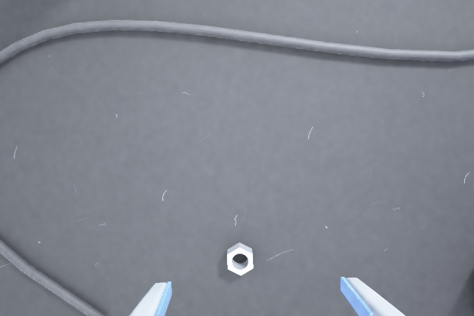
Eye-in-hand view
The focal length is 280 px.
how do i move the hand so it points straight at pixel column 192, row 197, left/right and up/down
No need to be exact.
0.03 m to the left and 0.03 m up
to point at pixel column 215, row 3 how must the gripper move in left right and up down
No need to be exact.
0.02 m to the left and 0.12 m up
What distance lies between the nut at pixel column 239, row 266 and the tips of the gripper? No need to be exact.
~0.03 m
How far laterally do the gripper fingers have to travel to be aligned with pixel column 365, row 262? No need to be exact.
0.06 m to the right
how far in front of the tool tip is pixel column 365, row 262, along the approach
No need to be exact.
~0.03 m
camera to pixel column 192, row 197 distance pls
No need to be exact.
~0.15 m
